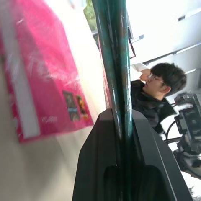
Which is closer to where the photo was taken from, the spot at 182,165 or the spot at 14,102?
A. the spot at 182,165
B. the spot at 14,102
B
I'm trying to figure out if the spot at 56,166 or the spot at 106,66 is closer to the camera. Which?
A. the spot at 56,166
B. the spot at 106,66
B
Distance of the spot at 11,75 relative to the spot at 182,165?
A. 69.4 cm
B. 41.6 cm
B
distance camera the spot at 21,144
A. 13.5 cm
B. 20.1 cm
A
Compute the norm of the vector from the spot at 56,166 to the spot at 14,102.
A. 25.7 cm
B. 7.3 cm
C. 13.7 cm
B
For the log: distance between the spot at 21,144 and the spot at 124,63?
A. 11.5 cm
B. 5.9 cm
A
